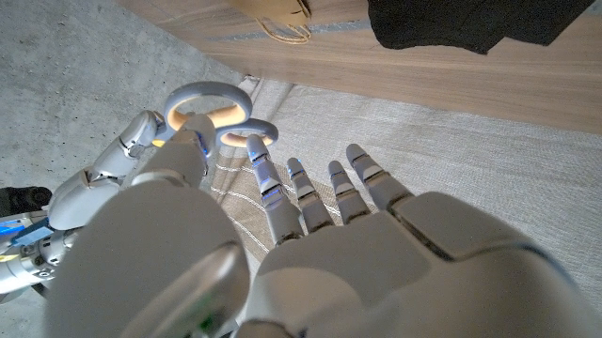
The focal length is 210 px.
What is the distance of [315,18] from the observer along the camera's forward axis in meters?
0.30

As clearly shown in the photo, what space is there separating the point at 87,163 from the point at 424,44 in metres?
0.95

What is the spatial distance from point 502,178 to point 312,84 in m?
0.48

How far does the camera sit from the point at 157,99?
76.2cm

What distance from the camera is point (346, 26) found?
0.29 meters

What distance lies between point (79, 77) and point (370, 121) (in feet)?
2.74

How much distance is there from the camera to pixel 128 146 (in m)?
0.17

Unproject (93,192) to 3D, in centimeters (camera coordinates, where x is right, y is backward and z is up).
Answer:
(-16.7, -17.3, -1.3)

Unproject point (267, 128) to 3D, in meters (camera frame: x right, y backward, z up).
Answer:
(-0.024, -0.175, 0.036)

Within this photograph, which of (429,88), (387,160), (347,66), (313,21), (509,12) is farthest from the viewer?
(387,160)

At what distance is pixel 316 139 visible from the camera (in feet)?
2.07

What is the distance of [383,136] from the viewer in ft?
1.67

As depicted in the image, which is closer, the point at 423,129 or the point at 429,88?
the point at 429,88

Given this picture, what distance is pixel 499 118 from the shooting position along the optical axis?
1.210 ft

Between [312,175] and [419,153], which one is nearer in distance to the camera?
[419,153]

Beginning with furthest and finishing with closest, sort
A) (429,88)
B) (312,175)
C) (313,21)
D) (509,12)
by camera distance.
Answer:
(312,175)
(429,88)
(313,21)
(509,12)

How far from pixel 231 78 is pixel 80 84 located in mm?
485

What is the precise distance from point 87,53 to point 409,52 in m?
0.84

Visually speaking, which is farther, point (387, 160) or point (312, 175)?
point (312, 175)

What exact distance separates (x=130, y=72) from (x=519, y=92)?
37.63 inches

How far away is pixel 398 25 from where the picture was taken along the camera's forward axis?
20.0 centimetres

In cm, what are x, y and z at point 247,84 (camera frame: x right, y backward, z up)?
(-20.5, -88.9, 35.0)

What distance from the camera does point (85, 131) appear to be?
66.0 centimetres
